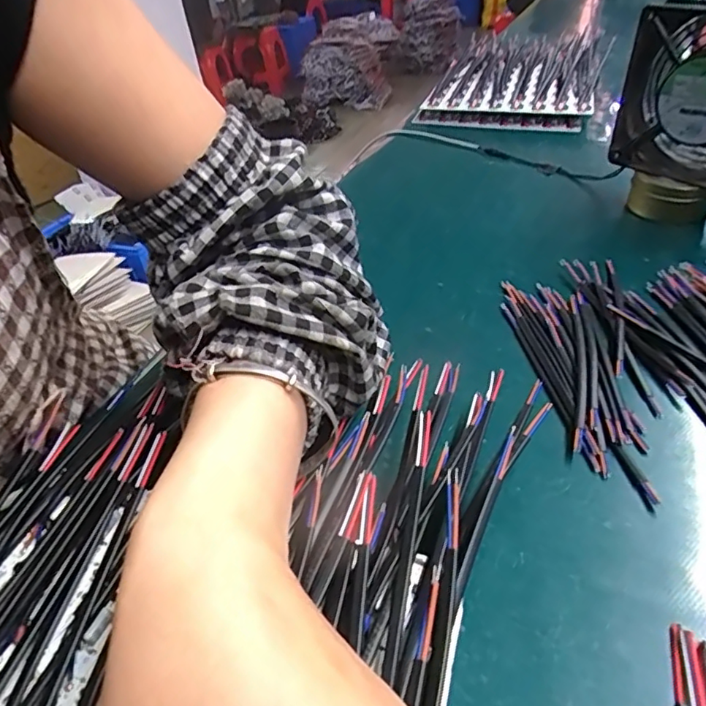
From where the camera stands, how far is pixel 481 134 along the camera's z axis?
65.8 centimetres

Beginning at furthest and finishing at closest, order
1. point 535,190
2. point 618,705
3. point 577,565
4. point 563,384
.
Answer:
point 535,190 > point 563,384 > point 577,565 > point 618,705

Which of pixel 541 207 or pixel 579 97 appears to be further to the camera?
pixel 579 97

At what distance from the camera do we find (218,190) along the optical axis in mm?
259

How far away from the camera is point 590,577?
0.227 meters

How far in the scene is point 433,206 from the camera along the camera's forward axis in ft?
1.767

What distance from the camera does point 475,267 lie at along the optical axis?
42.9 centimetres

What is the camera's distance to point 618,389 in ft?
1.005

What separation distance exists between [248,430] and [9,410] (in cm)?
11.6

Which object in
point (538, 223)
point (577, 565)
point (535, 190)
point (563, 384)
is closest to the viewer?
point (577, 565)

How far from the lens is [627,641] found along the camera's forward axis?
0.208 m

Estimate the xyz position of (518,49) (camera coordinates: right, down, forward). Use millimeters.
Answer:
(239, -438, 784)

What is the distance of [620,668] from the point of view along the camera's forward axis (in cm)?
20.1

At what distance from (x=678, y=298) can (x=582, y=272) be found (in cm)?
6.4

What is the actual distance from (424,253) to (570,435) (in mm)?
230

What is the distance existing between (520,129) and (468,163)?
120mm

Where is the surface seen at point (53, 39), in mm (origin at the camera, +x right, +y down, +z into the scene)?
(-109, -114, 197)

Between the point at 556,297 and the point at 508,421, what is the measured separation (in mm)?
123

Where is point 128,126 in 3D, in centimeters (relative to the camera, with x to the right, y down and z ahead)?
(-9.2, -9.3, 22.3)

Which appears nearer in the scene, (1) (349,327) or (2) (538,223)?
(1) (349,327)

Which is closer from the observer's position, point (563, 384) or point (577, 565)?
point (577, 565)

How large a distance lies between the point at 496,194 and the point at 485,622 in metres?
0.414

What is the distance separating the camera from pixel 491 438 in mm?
291
